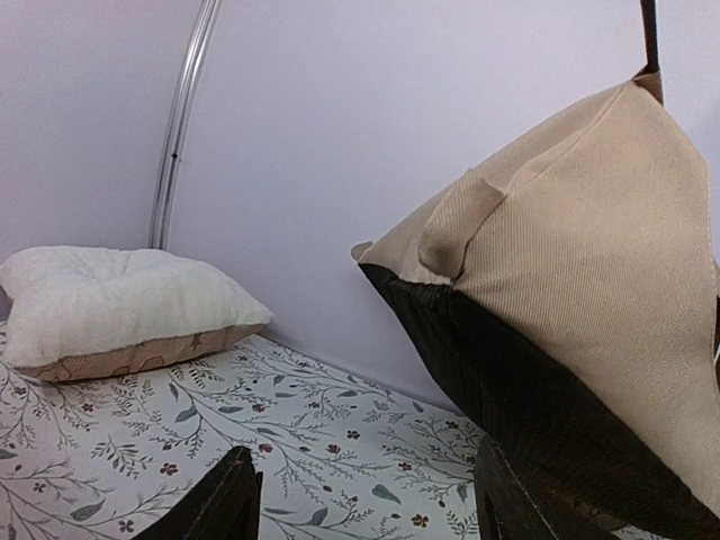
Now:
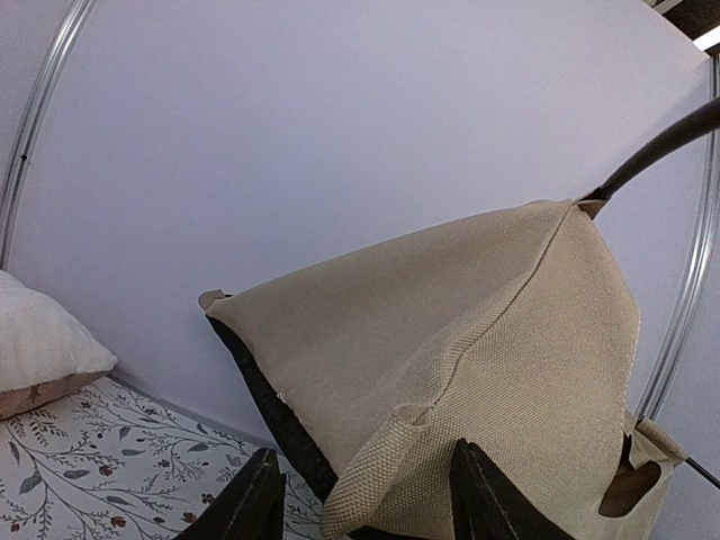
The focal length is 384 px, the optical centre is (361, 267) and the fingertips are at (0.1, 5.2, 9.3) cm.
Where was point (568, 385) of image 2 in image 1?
[645, 209]
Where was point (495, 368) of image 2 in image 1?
[570, 184]
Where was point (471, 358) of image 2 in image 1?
[547, 176]
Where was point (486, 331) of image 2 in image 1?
[558, 158]
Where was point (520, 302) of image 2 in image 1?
[585, 141]
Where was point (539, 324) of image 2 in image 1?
[607, 159]
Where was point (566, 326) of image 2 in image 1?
[634, 164]
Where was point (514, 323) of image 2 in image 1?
[582, 156]
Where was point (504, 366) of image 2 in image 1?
[578, 184]
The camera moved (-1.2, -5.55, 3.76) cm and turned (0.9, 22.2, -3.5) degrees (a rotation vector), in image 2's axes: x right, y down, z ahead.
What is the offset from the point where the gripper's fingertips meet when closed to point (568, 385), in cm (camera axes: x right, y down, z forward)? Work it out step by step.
Same point in image 1: (645, 209)
Lens distortion: too large to triangulate
Estimated depth ~ 11.0 cm
Right of the camera ~ 6.8 cm
Down from the camera ~ 3.9 cm
From the fingertips = (right, down, depth) - fingertips = (6.8, 3.9, 11.0) - (0.1, 5.2, 9.3) = (6.7, -1.3, 1.7) cm
Between the fingers? no
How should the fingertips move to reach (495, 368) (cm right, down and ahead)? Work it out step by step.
Same point in image 1: (570, 184)
Lens distortion: too large to triangulate
Estimated depth ~ 10.9 cm
Right of the camera ~ 4.1 cm
Down from the camera ~ 3.0 cm
From the fingertips = (right, down, depth) - fingertips = (4.1, 3.0, 10.9) - (0.1, 5.2, 9.3) = (4.0, -2.2, 1.6) cm
Between the fingers? no
